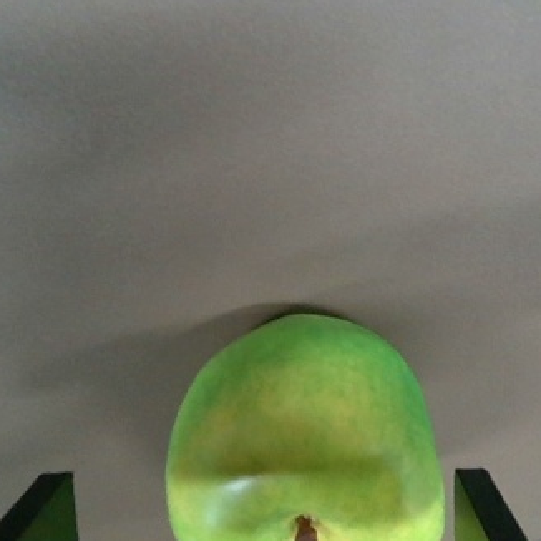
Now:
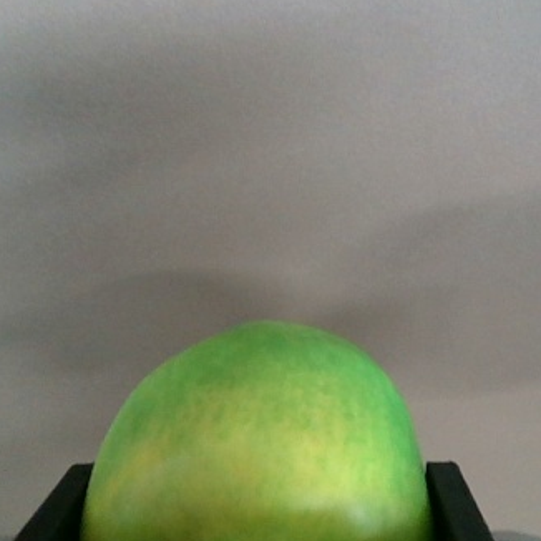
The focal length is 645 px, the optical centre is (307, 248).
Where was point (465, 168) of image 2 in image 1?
[476, 165]
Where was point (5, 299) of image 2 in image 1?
out of view
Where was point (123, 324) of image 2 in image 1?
[96, 330]
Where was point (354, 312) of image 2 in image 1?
[349, 320]
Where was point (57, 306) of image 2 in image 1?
[22, 310]
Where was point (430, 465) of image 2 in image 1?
on the gripper
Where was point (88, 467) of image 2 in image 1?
on the gripper
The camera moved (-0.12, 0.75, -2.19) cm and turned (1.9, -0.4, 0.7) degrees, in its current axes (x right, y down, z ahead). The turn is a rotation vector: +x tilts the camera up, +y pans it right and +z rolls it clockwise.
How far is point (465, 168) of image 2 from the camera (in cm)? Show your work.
Match in image 1: (476, 165)
Lens distortion: small
Corrected for the turn = (476, 165) rotated by (-1.9, 0.4, -0.7) degrees = (479, 184)
Parallax in y = 184 - 168 = 16 px
Pixels from centre = 184 - 248 = -64 px
Depth = (focal length × move down - pixels from centre × move ahead) / parallax = (645 × 0.75 - (-64) × (-2.19)) / 16 = (483.75 - 140.16) / 16 = 343.59 / 16 = 21.5 cm
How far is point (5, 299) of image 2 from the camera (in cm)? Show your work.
Match in image 1: out of view, so can't triangulate
Depth by eye ≈ 22.9 cm
